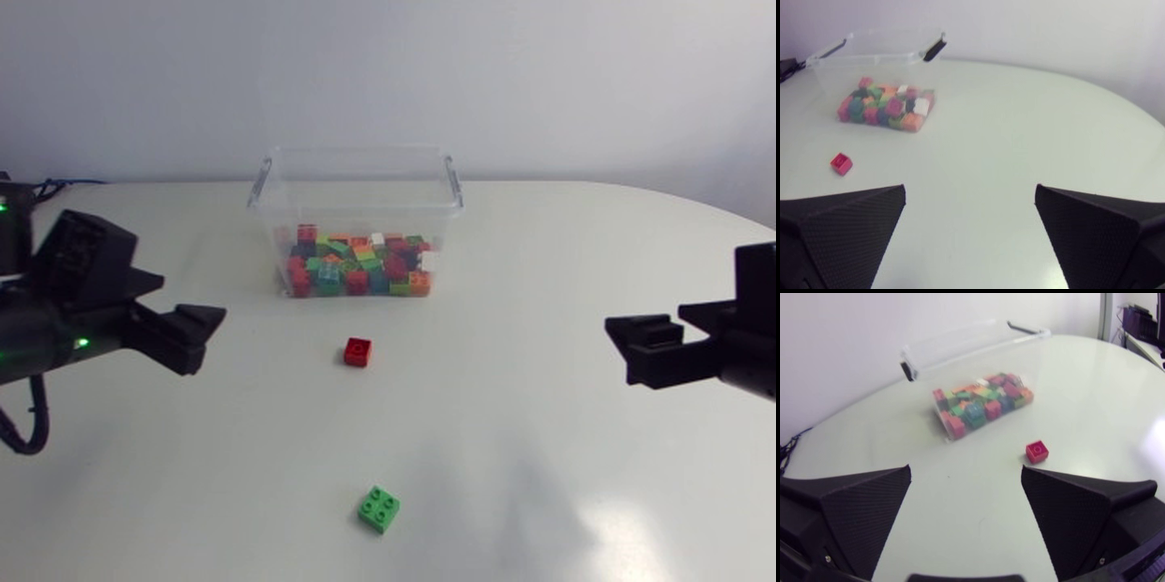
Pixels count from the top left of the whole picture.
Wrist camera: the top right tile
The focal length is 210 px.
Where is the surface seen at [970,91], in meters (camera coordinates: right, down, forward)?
(-0.005, -0.140, 0.554)

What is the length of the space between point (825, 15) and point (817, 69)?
22.79 inches

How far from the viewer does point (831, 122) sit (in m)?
0.459

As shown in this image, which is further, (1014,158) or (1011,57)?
(1011,57)

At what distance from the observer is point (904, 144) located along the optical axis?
409 mm

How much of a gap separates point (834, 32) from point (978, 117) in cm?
77.2

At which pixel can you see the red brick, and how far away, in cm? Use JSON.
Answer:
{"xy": [842, 163], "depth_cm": 34.5}

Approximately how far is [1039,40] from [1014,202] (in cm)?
53.0

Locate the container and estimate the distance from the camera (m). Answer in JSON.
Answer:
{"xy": [877, 39], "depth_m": 0.453}

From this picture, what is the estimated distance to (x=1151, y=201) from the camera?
0.995 ft

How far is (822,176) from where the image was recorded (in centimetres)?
33.9

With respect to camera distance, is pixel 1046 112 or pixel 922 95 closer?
pixel 922 95

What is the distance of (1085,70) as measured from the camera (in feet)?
2.084

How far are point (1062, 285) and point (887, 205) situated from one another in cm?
26.8

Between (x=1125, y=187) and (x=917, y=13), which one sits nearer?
(x=1125, y=187)

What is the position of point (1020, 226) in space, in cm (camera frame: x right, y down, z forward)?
(7.2, 12.2, 29.4)

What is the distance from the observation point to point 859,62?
303mm

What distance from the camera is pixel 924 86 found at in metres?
0.400

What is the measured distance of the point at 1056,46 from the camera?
23.86 inches
